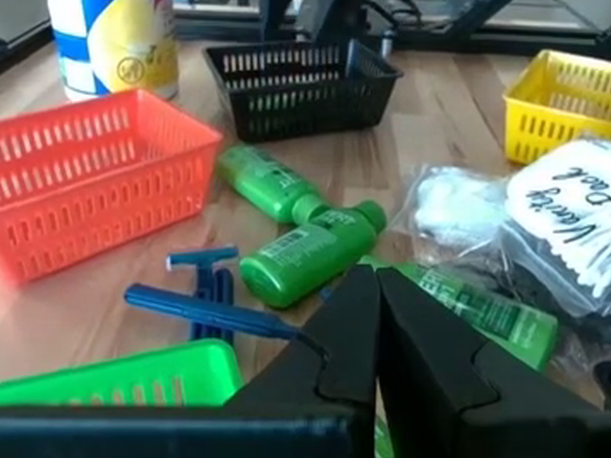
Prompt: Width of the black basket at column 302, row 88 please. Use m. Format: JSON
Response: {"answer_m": 0.148}

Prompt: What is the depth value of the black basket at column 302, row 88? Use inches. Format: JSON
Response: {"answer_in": 17.9}

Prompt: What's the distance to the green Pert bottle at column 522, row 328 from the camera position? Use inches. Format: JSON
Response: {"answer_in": 10.3}

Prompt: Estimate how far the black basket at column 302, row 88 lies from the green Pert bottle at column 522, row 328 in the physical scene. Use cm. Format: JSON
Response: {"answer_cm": 27.2}

